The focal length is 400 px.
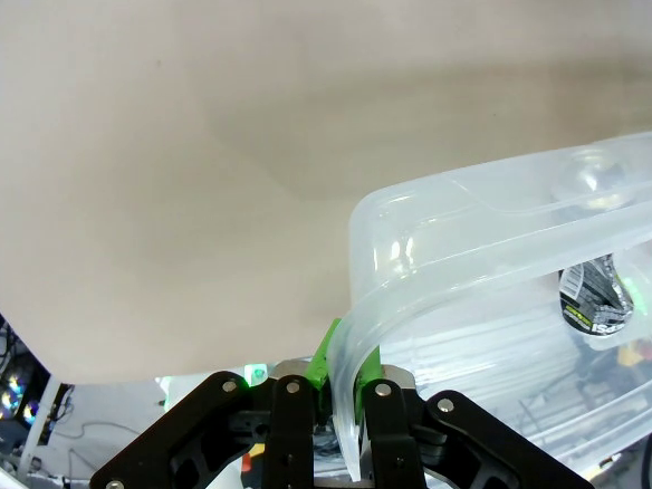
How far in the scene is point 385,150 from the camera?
313 millimetres

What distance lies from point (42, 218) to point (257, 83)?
24.5cm

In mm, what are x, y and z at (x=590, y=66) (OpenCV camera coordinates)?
(228, -154, 273)

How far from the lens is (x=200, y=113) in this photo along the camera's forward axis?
0.286 meters

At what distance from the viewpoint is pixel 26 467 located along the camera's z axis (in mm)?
1050

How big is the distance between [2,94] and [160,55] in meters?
0.157

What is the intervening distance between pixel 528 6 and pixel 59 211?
0.440 m

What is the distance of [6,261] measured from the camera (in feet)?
1.137

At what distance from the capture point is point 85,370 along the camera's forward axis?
0.451m

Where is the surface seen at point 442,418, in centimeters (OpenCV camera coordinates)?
(3.2, 4.7, 10.1)

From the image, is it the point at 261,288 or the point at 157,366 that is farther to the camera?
the point at 157,366

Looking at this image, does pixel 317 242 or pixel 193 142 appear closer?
pixel 193 142

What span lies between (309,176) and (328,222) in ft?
0.153

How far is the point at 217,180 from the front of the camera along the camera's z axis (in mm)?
319

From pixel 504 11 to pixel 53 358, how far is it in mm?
627

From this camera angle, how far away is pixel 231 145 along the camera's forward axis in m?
0.303

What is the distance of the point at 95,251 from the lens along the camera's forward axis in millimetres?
349

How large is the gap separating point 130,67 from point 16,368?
79.63 inches

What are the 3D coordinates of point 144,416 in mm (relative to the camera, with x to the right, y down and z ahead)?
(-1004, 955, 1948)

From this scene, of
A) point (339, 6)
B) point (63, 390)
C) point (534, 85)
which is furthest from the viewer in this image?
point (63, 390)

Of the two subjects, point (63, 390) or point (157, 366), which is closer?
point (157, 366)

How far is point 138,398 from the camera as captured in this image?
1.849 m

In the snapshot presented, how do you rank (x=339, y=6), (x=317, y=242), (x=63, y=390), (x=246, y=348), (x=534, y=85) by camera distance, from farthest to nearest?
(x=63, y=390), (x=246, y=348), (x=317, y=242), (x=534, y=85), (x=339, y=6)
